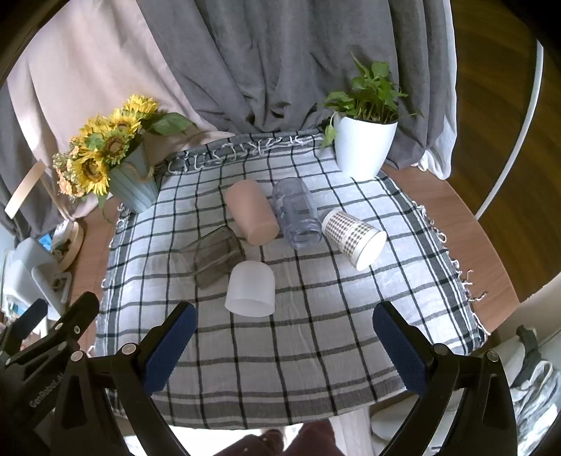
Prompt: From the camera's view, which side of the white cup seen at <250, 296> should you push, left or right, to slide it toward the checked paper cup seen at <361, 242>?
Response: Left

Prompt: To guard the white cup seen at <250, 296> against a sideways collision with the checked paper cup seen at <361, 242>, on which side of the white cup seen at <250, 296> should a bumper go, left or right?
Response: Right

